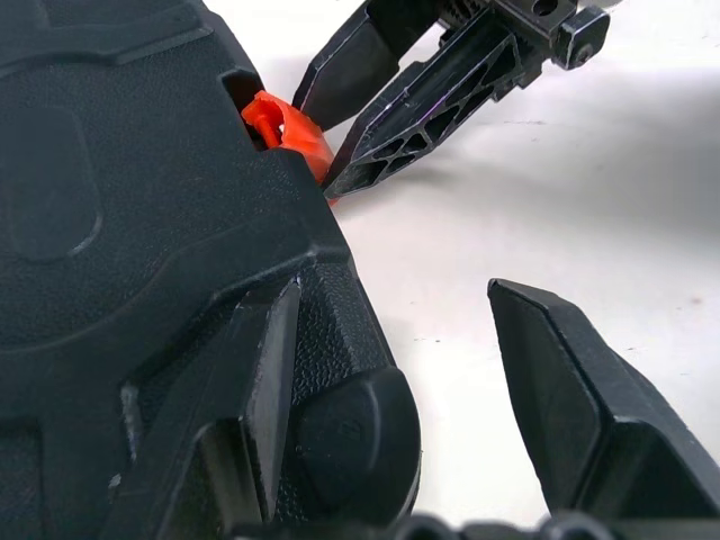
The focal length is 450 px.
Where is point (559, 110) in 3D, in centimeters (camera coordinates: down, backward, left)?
(-8.1, -21.9, -10.0)

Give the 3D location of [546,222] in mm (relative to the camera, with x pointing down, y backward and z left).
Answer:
(-21, -189, -79)

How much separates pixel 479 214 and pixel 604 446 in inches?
5.44

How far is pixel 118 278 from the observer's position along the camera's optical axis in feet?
0.36

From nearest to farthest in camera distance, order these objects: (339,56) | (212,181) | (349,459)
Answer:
(349,459)
(212,181)
(339,56)

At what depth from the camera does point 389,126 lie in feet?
0.47

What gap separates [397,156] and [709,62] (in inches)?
8.16

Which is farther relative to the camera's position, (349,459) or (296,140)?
(296,140)

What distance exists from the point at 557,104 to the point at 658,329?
0.12 m

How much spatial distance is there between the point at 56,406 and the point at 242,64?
0.12 m

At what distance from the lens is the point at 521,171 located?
0.20 meters

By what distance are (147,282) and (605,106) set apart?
8.92 inches

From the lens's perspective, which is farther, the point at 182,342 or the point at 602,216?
the point at 602,216

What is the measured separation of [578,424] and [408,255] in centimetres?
11.9

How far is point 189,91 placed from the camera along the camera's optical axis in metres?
0.14

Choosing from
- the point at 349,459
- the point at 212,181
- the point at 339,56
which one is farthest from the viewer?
the point at 339,56

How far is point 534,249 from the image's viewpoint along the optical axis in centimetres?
18.2

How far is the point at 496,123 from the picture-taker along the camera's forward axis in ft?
0.71

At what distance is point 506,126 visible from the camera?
0.21 m

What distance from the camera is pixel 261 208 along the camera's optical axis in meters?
0.12

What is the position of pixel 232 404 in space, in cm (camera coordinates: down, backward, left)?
(1.9, -6.3, 1.8)

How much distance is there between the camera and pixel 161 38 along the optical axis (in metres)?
0.15
